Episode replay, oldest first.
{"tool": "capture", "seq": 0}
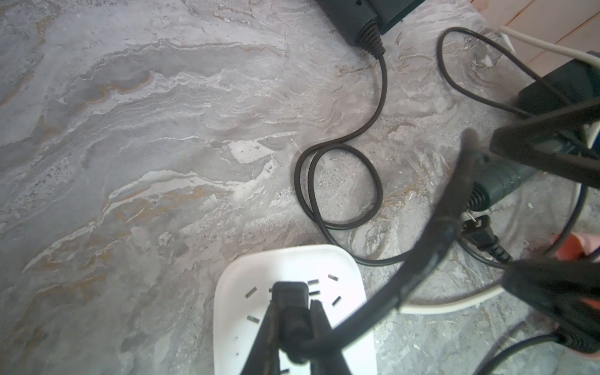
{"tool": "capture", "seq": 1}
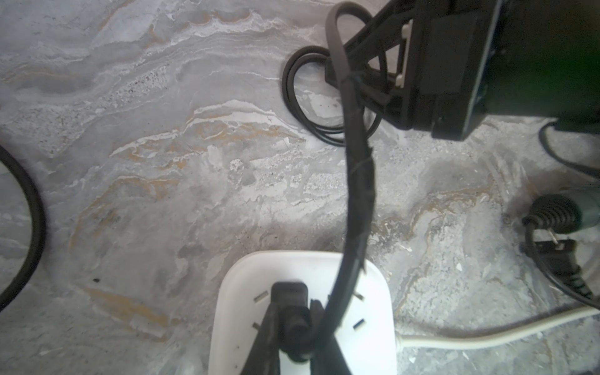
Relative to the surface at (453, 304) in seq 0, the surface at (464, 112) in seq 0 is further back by 0.071 m.
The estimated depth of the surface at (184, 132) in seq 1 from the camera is 0.141 m.
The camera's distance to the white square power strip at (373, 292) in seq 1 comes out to 0.111 m.
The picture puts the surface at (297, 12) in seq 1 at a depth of 0.182 m.
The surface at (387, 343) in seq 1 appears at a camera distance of 0.107 m.
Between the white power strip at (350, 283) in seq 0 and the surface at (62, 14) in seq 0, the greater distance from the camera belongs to the surface at (62, 14) in seq 0.
